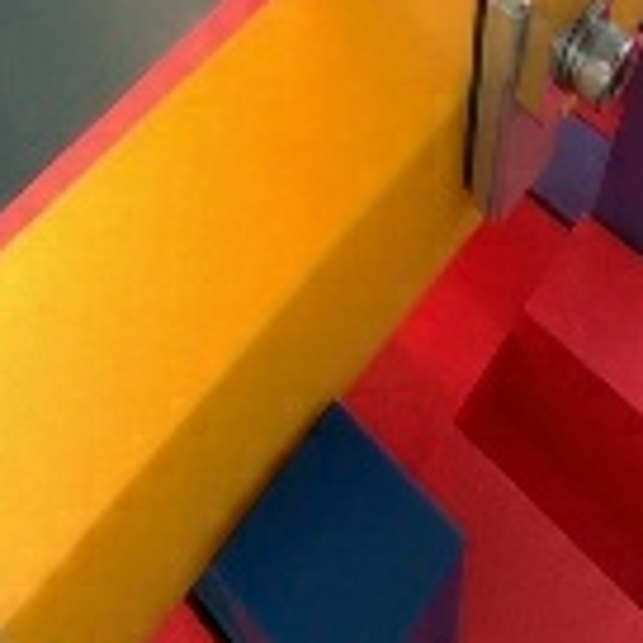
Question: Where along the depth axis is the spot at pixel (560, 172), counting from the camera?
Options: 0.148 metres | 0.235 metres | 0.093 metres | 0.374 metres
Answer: 0.235 metres

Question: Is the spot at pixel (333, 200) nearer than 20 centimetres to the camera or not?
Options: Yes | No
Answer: Yes

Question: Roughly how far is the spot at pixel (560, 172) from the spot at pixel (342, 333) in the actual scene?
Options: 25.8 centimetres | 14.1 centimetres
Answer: 14.1 centimetres

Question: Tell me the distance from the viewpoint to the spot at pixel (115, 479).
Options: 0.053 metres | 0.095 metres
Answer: 0.095 metres

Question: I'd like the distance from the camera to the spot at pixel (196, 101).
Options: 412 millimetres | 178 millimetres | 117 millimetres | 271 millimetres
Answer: 117 millimetres

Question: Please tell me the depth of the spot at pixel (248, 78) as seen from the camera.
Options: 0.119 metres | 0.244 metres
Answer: 0.119 metres

